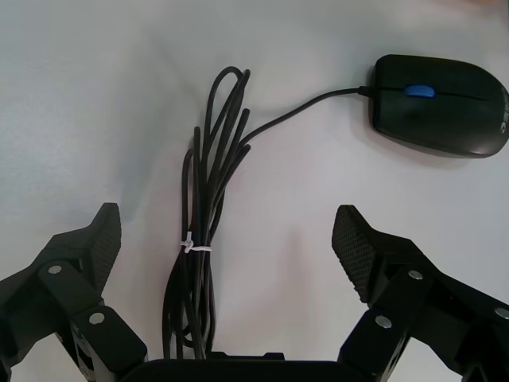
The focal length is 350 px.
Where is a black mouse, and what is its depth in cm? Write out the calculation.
Location: (441, 115)
Edges: (433, 149), (451, 59)
Apparent span = √((451 − 433)² + (149 − 59)²) = 92 px
Real span ≈ 5.8 cm
Depth = focal length × real span ÷ apparent span = 350 × 5.8 ÷ 92 = 22.1 cm
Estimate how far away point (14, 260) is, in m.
0.159
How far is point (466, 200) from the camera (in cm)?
22.5
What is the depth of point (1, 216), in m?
0.159
